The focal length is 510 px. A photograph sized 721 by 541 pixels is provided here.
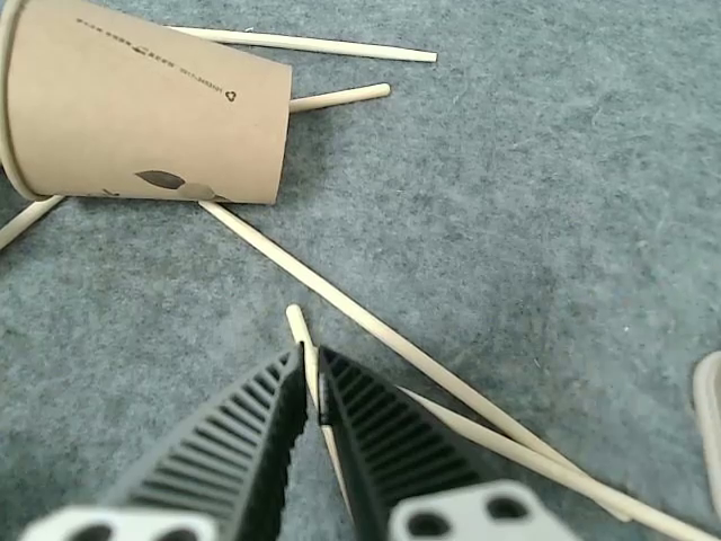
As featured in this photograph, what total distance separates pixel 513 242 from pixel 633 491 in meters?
0.08

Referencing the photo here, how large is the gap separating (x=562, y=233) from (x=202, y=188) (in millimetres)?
120

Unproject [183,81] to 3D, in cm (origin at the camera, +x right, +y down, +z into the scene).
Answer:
(-4.4, -4.9, 13.7)

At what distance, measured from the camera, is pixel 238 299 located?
0.16 meters

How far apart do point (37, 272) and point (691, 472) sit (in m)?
0.21

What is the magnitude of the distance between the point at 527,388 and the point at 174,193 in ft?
0.40

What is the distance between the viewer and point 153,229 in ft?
0.54

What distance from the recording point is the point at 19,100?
0.13 metres

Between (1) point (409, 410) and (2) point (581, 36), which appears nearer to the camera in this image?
(1) point (409, 410)

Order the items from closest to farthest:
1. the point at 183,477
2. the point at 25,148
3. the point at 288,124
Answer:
1. the point at 183,477
2. the point at 25,148
3. the point at 288,124

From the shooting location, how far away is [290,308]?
0.16m

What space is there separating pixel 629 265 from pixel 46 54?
0.602ft

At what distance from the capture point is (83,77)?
0.422ft

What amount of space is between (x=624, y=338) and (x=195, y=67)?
0.15 metres

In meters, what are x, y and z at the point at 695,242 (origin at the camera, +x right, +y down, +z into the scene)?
(0.122, -0.008, 0.180)

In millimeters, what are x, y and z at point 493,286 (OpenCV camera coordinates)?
(47, 7, 168)

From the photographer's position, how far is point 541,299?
16.8 centimetres

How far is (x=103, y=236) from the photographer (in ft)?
0.53

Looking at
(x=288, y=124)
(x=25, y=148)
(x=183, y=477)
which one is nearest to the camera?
(x=183, y=477)

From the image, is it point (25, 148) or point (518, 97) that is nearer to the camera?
point (25, 148)

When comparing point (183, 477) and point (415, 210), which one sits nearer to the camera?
point (183, 477)

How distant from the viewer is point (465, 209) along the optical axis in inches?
6.93

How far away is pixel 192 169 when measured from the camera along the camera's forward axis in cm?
14.5
